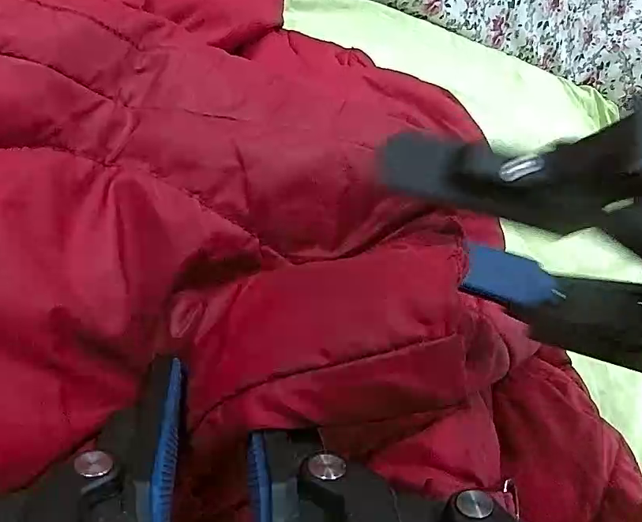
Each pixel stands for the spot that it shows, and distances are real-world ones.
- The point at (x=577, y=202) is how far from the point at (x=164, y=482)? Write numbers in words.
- One hundred four millimetres
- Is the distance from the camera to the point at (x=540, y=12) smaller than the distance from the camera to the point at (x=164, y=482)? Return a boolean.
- False
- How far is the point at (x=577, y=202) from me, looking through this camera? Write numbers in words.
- One hundred three millimetres
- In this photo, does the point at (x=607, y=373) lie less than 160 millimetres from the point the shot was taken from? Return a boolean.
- False
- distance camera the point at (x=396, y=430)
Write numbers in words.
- One hundred fifty-six millimetres
